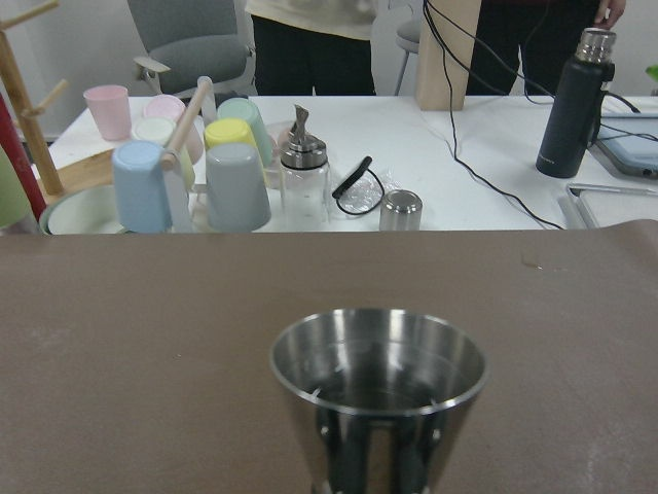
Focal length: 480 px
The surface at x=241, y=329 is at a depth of 38.9 centimeters.
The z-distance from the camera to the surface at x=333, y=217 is 70.3 centimeters.
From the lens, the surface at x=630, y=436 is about 31.7 centimeters away.
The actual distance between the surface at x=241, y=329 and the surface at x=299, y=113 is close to 23.2 centimeters.
